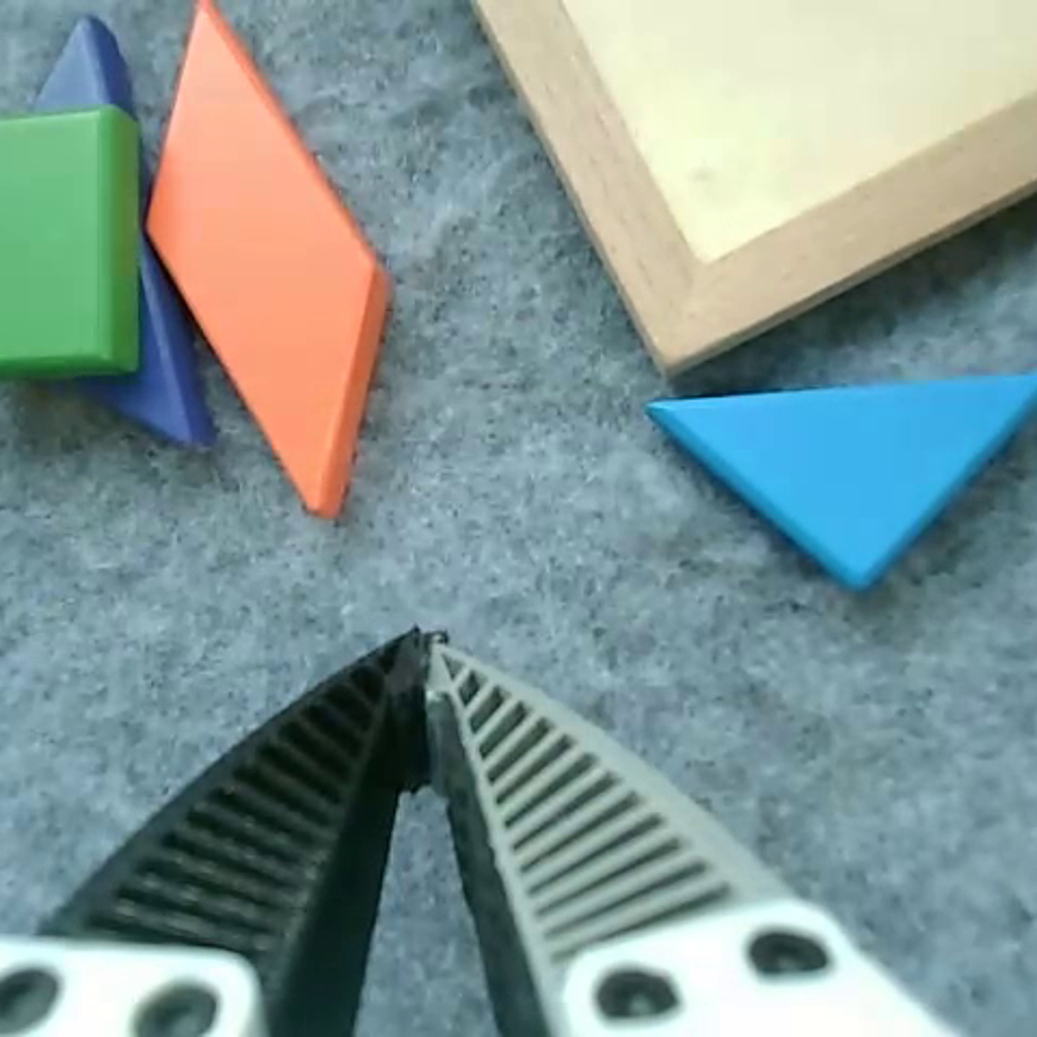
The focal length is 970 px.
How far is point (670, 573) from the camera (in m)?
0.125
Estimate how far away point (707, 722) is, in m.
0.123
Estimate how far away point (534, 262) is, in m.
0.130
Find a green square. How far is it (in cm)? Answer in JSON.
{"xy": [5, 240], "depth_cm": 12.8}
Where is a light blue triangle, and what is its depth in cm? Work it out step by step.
Position in the image: (858, 441)
Endpoints: (853, 384), (868, 585)
Size in the image = √((868 - 853)² + (585 - 384)²) = 202 px
Actual size ≈ 2.3 cm
Depth = focal length × actual size / size in the image = 970 × 2.3 / 202 = 11.0 cm
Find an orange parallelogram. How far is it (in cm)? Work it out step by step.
Position in the image: (266, 249)
Endpoints: (186, 306), (346, 210)
Size in the image = √((346 - 186)² + (306 - 210)²) = 187 px
Actual size ≈ 2.5 cm
Depth = focal length × actual size / size in the image = 970 × 2.5 / 187 = 13.0 cm
